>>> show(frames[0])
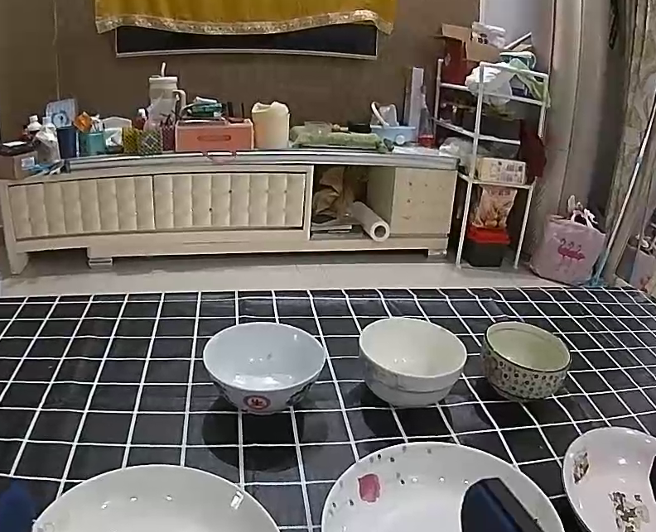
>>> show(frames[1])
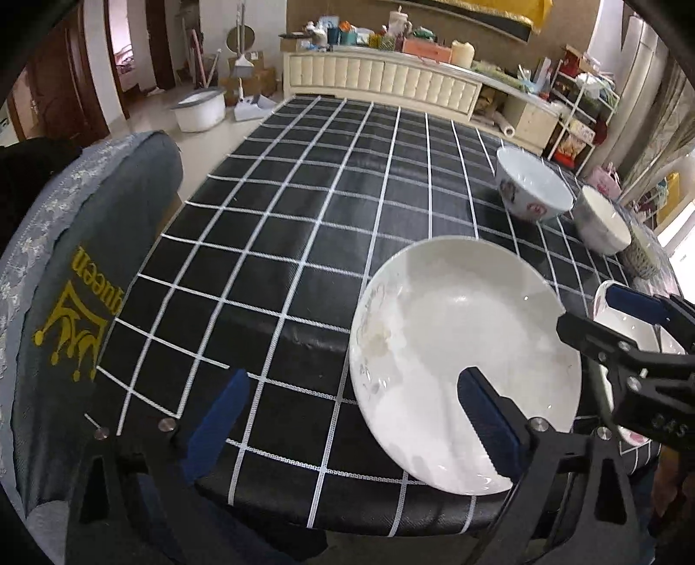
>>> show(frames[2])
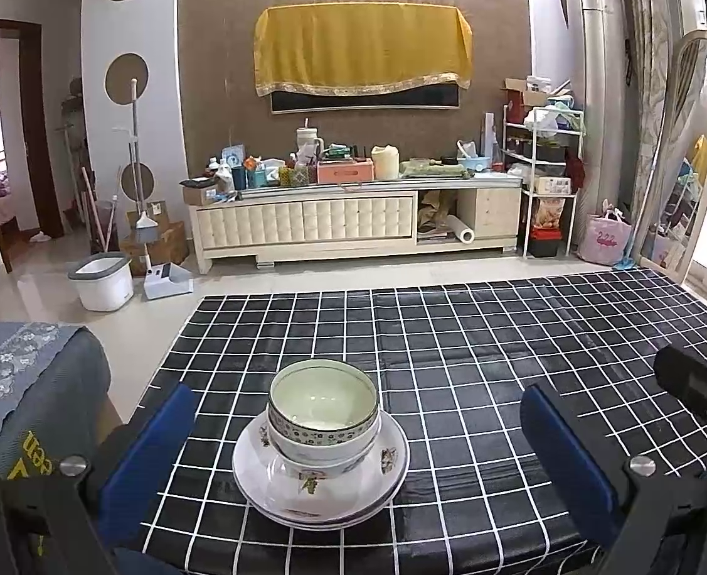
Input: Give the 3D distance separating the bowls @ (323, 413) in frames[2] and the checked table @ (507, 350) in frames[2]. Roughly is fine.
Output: 0.4 metres
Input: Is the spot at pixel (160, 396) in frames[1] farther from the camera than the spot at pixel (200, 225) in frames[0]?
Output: No
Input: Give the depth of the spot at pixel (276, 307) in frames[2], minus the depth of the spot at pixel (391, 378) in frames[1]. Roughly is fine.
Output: 0.6 metres
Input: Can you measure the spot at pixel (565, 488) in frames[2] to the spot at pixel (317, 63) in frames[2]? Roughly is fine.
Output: 2.1 metres
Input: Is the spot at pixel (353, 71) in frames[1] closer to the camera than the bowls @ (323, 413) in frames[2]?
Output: No
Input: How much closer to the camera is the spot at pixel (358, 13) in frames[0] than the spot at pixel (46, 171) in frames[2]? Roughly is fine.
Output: 0.7 metres
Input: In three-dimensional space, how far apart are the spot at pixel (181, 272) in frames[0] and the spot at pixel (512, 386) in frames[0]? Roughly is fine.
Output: 1.5 metres
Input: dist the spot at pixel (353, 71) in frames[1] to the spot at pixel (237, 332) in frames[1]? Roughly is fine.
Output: 1.6 metres
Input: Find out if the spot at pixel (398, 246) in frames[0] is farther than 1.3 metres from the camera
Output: Yes
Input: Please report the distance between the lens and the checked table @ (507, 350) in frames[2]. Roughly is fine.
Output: 0.6 metres
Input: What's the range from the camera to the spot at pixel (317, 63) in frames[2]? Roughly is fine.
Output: 1.8 metres
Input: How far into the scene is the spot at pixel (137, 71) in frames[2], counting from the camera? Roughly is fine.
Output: 1.7 metres
